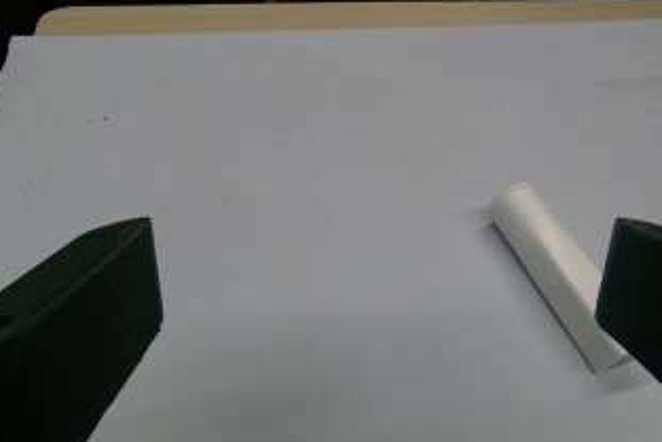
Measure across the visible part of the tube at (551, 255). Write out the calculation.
True size ≈ 9.0 cm
Edge pixels: (505, 188), (622, 359)
Apparent size = √((622 − 505)² + (359 − 188)²) = 207 px
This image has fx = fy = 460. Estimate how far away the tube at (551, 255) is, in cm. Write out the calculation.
Depth = focal length × true size ÷ apparent size = 460 × 9.0 ÷ 207 = 20.0 cm
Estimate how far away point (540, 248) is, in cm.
20.9
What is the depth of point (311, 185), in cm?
24.9
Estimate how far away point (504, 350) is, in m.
0.195
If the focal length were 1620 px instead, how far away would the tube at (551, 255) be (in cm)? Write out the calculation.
Depth = focal length × true size ÷ apparent size = 1620 × 9.0 ÷ 207 = 70.4 cm
